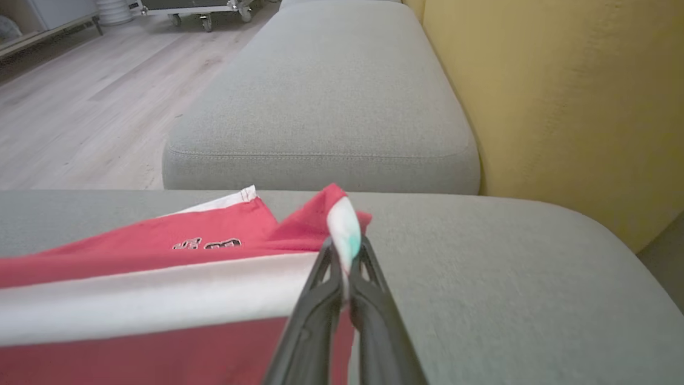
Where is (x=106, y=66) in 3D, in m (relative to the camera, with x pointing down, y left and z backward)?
(-0.757, 1.412, -1.826)

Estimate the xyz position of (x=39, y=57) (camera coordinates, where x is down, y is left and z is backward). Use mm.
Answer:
(-939, 2092, -2051)

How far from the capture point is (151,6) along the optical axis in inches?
86.08

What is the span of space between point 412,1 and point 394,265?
1.438 m

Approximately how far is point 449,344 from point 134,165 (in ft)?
3.873

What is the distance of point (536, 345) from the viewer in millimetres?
210

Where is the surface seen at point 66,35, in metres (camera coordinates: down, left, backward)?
(-1.277, 2.235, -2.439)

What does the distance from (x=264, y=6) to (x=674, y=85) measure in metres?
3.169

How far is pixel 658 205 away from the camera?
42.5cm

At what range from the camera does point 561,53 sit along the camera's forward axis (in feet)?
1.168

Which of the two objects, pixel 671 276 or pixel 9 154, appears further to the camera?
pixel 9 154

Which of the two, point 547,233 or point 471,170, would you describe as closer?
point 547,233

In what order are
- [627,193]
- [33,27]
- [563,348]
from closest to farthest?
[563,348]
[627,193]
[33,27]

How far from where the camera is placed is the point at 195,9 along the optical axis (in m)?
2.183

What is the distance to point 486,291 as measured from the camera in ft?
0.807

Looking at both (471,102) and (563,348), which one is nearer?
(563,348)

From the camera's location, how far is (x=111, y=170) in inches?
40.61

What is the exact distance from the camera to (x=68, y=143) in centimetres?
117.6

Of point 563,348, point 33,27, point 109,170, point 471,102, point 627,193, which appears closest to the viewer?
point 563,348

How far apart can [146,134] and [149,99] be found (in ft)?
1.138

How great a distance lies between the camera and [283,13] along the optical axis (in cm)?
113.7

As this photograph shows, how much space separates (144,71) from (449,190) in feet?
6.247

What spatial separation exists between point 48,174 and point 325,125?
1.136 m
